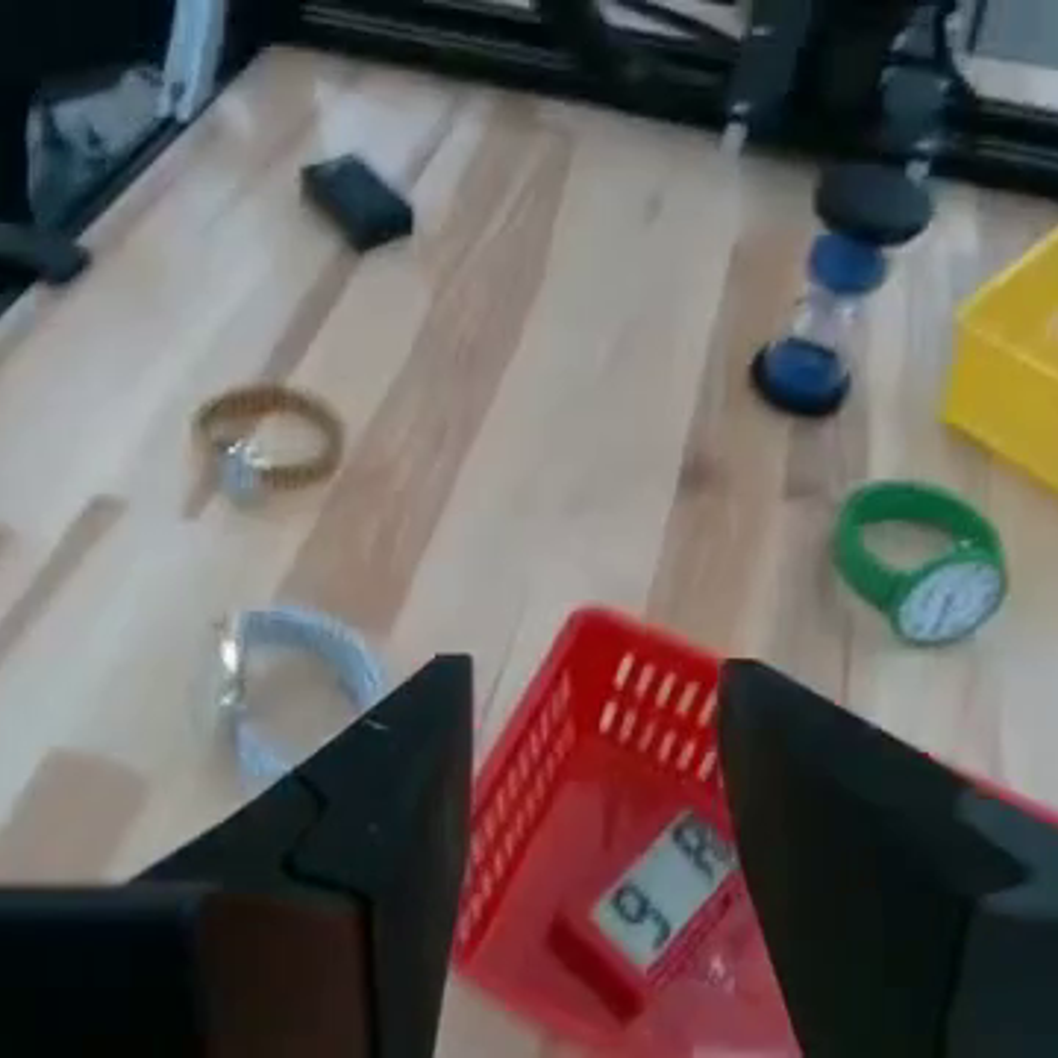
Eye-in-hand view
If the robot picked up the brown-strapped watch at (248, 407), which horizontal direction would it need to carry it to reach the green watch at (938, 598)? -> Right.
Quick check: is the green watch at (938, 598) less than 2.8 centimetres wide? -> No.
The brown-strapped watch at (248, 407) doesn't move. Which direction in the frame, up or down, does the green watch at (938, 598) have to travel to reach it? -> Up.
